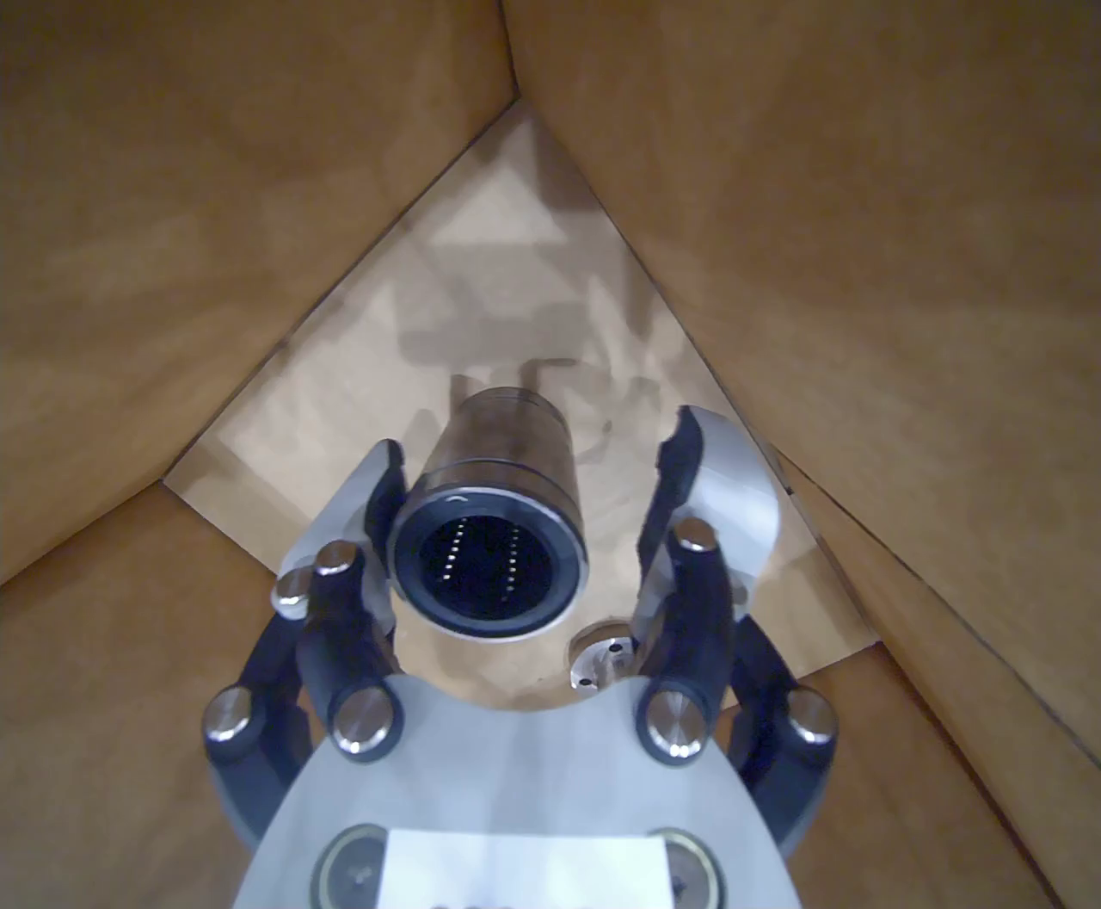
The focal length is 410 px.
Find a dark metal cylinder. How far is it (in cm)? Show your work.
Pixel: (479, 506)
Endpoints: (422, 473), (587, 565)
Span in pixels = sqrt((587 - 422)^2 + (565 - 473)^2) = 189 px
Real span ≈ 4.5 cm
Distance from the camera = focal length * real span / span in pixels = 410 * 4.5 / 189 = 9.8 cm
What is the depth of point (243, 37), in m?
0.039
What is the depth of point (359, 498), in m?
0.099
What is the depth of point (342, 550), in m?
0.086
